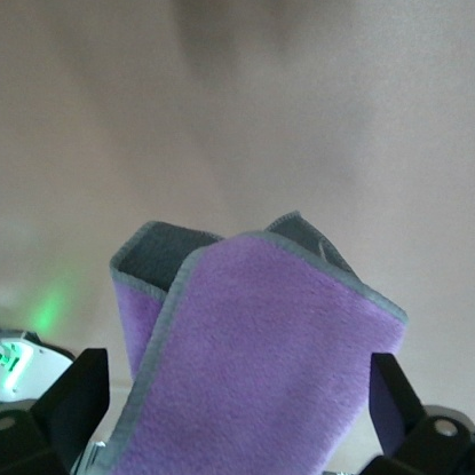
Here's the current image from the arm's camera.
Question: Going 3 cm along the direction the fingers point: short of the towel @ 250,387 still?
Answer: no

